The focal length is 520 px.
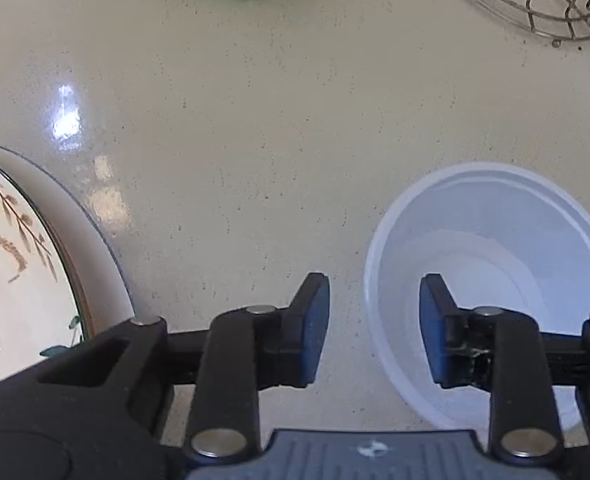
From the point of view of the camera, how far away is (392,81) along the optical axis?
27.8 cm

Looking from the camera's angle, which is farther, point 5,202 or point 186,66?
point 186,66

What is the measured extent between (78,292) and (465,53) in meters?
0.253

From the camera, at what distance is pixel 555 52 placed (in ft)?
1.003

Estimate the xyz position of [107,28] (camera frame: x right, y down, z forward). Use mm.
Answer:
(-110, -114, 266)

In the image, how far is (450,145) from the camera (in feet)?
0.881

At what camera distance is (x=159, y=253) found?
22.8 cm

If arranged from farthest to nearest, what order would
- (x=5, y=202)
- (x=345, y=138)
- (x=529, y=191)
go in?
(x=345, y=138) > (x=529, y=191) > (x=5, y=202)

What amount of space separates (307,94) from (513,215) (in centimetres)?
12.2

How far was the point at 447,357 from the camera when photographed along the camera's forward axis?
0.342 ft

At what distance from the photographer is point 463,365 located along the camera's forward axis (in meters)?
0.104

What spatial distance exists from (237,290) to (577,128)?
0.225 m

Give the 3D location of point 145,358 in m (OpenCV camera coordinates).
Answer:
(-0.026, 0.021, 0.087)

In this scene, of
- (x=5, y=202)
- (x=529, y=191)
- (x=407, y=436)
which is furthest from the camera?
(x=529, y=191)

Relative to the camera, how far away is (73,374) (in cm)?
8.4

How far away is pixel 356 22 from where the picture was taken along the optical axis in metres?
0.289

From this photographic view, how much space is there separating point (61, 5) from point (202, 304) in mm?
196

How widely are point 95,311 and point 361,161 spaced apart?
0.483 ft

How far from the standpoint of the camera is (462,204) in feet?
0.729

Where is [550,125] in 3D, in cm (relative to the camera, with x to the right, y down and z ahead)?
(15.2, -6.6, 28.3)

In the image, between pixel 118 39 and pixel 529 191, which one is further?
pixel 118 39

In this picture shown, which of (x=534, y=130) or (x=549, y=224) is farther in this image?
(x=534, y=130)
